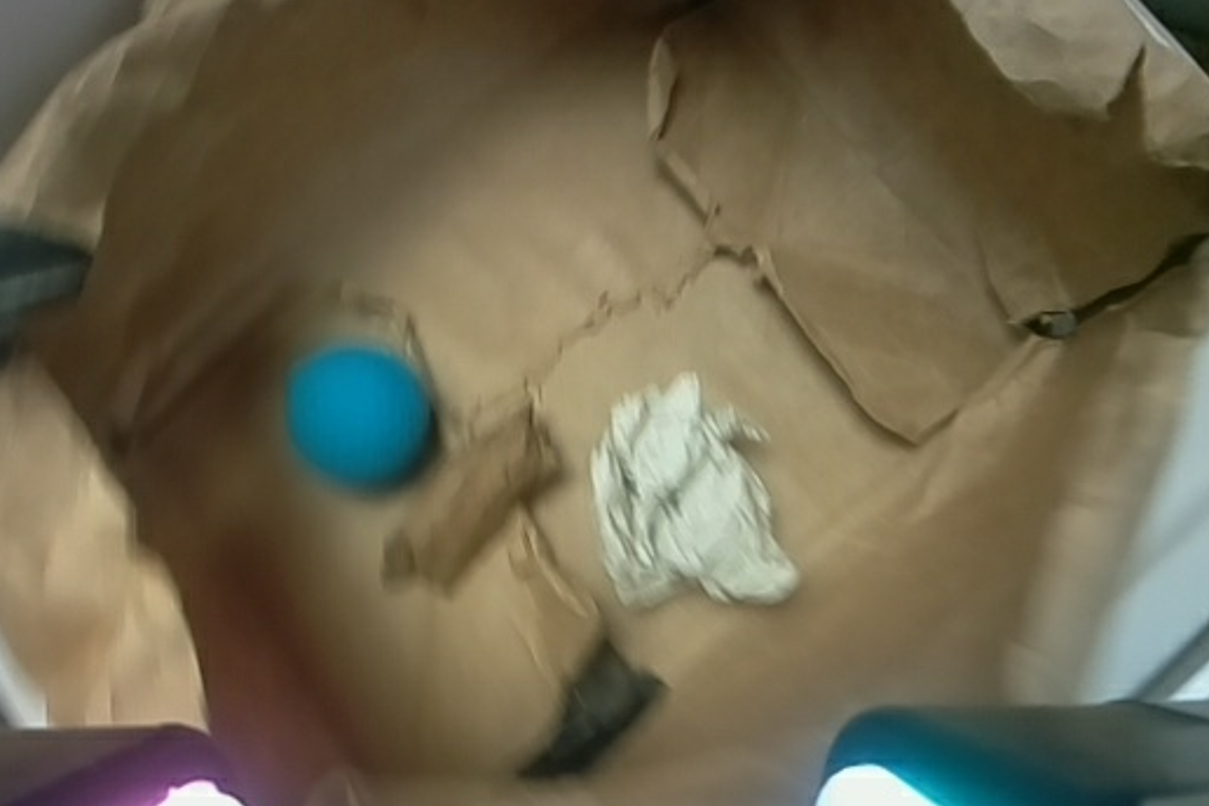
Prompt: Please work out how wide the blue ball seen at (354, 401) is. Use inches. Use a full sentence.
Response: The blue ball seen at (354, 401) is approximately 1.7in in width.

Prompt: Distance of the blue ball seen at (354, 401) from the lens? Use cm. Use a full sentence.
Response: From the viewpoint of this photo, the blue ball seen at (354, 401) is 21.8cm away.

